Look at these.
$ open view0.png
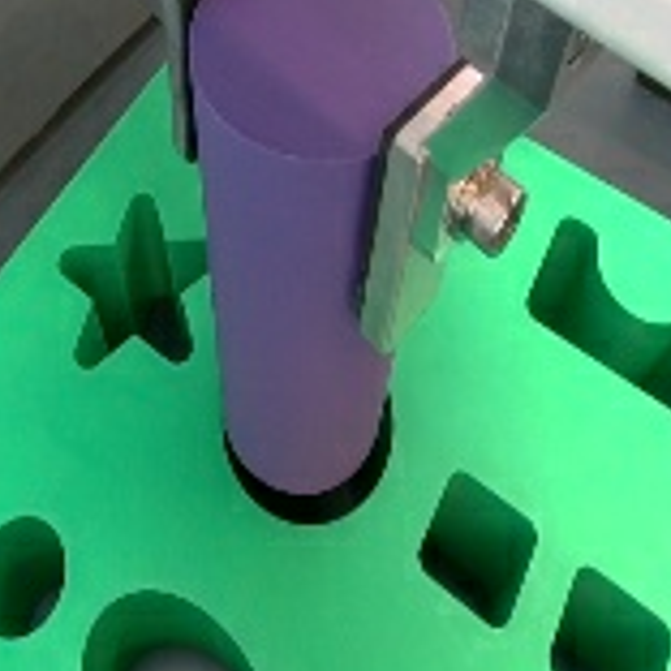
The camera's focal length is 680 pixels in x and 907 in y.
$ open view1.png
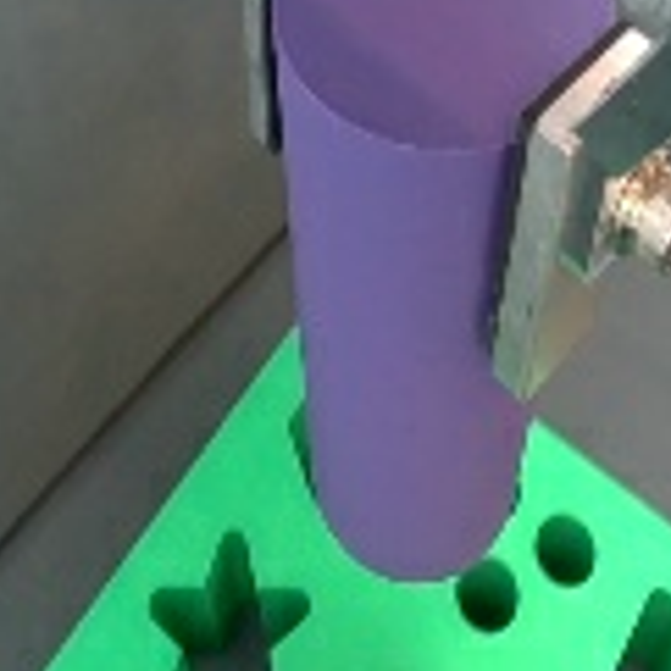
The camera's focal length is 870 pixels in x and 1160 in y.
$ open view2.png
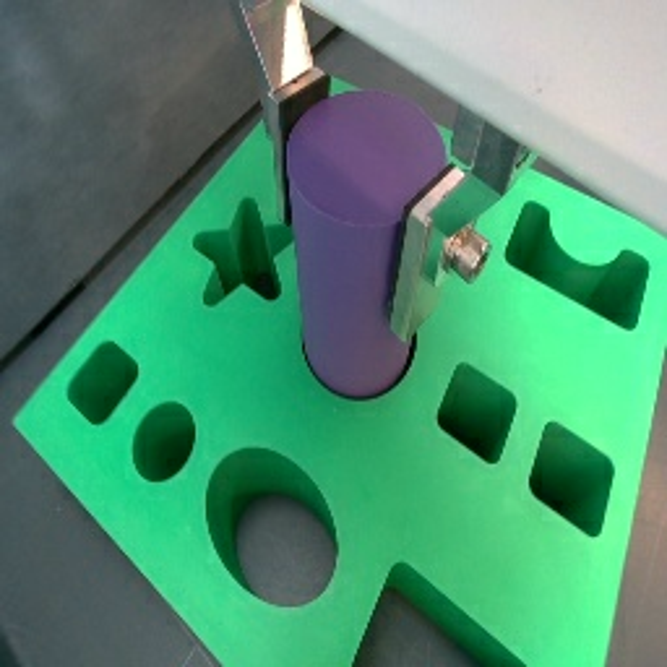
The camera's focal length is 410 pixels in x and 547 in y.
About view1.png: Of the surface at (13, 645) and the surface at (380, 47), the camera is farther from the surface at (13, 645).
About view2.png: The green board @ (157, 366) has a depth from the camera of 18.5 cm.
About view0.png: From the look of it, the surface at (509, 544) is 21.4 cm from the camera.
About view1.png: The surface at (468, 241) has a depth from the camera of 13.1 cm.
